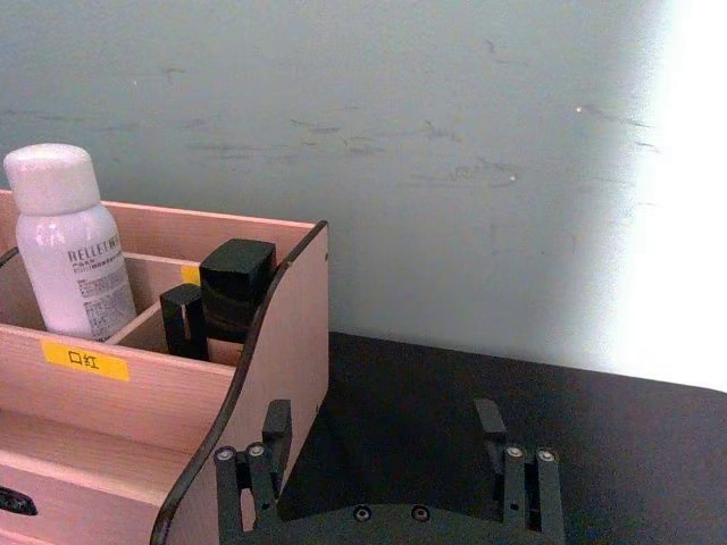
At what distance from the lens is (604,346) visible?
383mm

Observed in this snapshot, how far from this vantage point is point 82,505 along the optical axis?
172 mm

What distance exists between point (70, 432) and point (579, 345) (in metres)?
0.38

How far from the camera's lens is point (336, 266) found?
40.7cm

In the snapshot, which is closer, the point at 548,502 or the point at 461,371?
the point at 548,502

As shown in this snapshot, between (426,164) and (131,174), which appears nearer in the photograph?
(426,164)

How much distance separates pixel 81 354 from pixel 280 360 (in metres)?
0.10

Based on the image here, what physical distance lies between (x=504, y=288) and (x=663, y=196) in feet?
0.44

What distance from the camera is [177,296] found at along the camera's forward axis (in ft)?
0.75

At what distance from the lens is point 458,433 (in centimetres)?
31.0

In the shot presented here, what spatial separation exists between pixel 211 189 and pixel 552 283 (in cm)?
30.6

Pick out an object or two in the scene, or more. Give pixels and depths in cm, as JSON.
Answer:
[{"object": "bottle", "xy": [74, 250], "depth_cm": 21.5}]

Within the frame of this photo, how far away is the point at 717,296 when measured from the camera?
0.34 m

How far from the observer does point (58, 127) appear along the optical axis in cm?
40.8

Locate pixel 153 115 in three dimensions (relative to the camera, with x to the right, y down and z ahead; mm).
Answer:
(-178, -136, 383)

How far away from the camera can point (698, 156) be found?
1.011ft

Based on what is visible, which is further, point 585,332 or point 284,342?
point 585,332

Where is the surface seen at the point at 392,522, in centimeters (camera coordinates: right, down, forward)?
(0.7, 5.7, 10.0)
